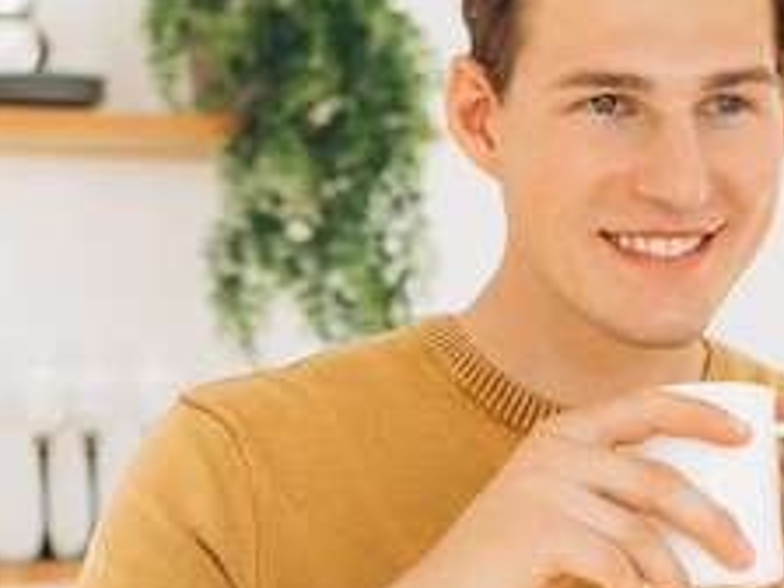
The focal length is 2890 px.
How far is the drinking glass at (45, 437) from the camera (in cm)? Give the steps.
Edge pixels: (45, 362), (45, 562)
Physical size ≈ 21.8 cm
Apparent size = 562 - 362 = 200 px
Depth = focal length * physical size / apparent size = 2890 * 21.8 / 200 = 315.0 cm
